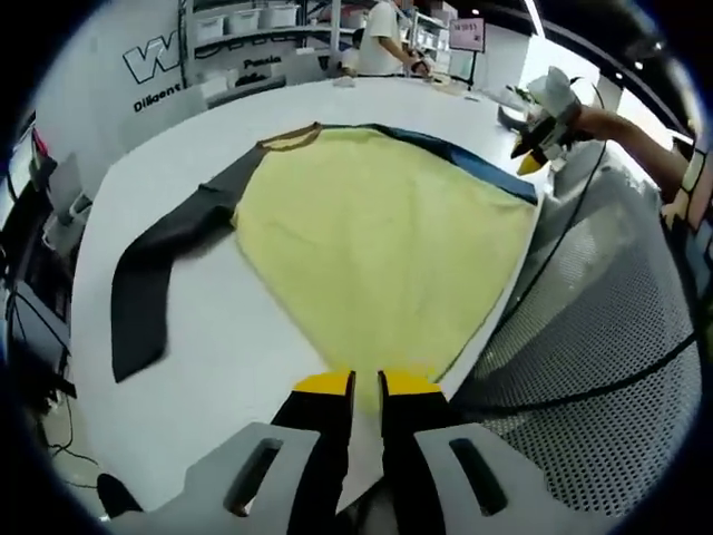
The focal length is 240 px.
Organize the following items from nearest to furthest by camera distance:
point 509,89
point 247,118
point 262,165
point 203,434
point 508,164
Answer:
point 203,434 → point 262,165 → point 508,164 → point 247,118 → point 509,89

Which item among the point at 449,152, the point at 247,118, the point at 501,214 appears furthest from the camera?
the point at 247,118

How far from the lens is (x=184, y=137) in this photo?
480mm

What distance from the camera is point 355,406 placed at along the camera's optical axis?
142 millimetres

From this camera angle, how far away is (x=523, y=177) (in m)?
0.383

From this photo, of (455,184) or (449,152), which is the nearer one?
(455,184)

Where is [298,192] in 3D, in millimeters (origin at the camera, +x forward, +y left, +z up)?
(278, 80, 94)

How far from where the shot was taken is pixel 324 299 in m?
0.190

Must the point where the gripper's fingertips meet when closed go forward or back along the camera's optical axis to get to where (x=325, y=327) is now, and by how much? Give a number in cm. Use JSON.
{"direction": "forward", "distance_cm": 5.1}

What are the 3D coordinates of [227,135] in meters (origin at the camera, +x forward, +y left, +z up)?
(0.437, 0.322, 0.317)

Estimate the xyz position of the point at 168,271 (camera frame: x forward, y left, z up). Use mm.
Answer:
(194, 210, -4)

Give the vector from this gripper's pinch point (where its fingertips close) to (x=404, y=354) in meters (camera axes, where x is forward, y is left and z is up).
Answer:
(0.041, -0.035, -0.014)

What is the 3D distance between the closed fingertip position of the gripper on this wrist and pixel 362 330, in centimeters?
5.2

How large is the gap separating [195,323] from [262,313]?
0.067m

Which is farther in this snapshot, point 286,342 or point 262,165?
point 262,165

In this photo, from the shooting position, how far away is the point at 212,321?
16.9 cm

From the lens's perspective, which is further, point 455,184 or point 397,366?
point 455,184

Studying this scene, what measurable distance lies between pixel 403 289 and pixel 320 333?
80mm

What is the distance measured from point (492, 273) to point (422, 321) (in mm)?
100

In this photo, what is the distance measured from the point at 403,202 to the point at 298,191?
0.433ft

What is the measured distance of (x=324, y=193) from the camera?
0.278 m

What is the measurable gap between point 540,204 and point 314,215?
0.385 metres

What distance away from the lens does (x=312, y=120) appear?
0.473 meters

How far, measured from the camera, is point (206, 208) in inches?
9.35

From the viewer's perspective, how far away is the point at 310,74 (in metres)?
1.747

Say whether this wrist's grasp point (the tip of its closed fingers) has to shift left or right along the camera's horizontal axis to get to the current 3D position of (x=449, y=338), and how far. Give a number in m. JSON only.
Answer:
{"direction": "right", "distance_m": 0.073}

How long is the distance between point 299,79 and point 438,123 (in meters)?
2.038
